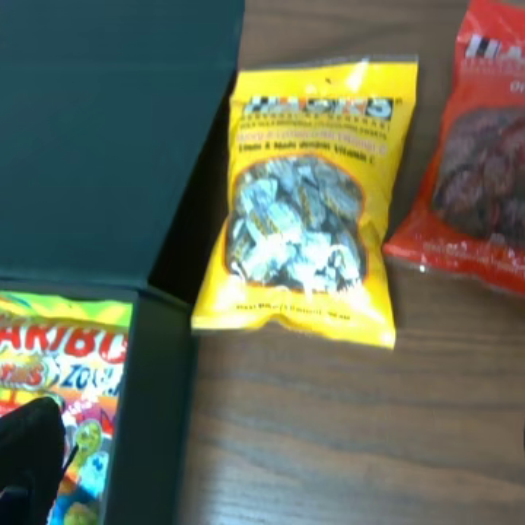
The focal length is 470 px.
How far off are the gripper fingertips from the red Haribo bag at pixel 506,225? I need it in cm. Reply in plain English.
Looks like 18.9 centimeters.

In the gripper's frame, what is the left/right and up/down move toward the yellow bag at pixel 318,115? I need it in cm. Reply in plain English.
I'd say 1.7 centimeters to the right and 3.4 centimeters up.

